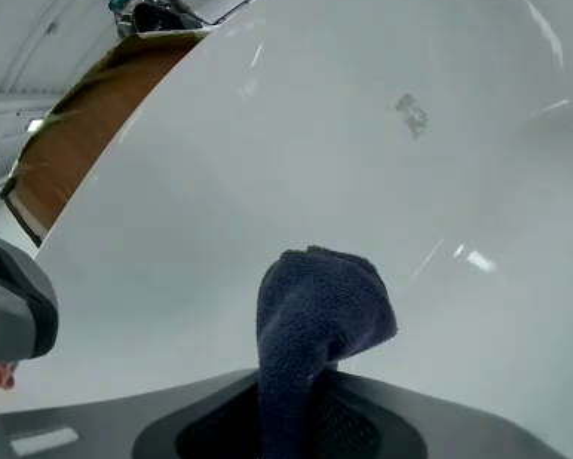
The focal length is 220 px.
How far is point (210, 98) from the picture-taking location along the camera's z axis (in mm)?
223

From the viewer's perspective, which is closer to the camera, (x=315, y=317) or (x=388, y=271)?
(x=315, y=317)

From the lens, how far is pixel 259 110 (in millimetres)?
243

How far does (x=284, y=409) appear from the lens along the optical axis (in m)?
0.067

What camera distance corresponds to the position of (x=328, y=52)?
0.797 feet

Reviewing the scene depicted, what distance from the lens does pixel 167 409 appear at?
0.181ft

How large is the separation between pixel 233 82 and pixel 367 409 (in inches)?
11.37

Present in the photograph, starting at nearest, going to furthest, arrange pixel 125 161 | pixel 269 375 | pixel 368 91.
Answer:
1. pixel 269 375
2. pixel 125 161
3. pixel 368 91

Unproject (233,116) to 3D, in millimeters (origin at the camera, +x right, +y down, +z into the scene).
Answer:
(-57, -126, 237)

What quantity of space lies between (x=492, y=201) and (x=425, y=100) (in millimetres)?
198

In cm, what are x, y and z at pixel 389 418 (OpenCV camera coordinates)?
(3.1, 5.4, 4.9)

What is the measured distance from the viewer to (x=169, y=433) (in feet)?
0.144

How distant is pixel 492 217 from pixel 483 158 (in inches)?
4.40

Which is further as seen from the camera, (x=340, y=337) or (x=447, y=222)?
(x=447, y=222)

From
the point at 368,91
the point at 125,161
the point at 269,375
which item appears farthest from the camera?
the point at 368,91

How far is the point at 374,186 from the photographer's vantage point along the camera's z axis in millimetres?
319

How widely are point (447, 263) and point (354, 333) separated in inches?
12.31

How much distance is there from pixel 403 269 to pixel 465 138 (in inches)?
9.68

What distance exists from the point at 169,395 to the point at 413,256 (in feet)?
1.153

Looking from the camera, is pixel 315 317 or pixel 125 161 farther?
pixel 125 161

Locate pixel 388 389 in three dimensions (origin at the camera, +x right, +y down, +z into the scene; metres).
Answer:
(0.039, 0.059, 0.067)

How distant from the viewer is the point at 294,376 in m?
0.069

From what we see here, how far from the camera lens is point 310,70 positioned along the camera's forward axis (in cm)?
24.4
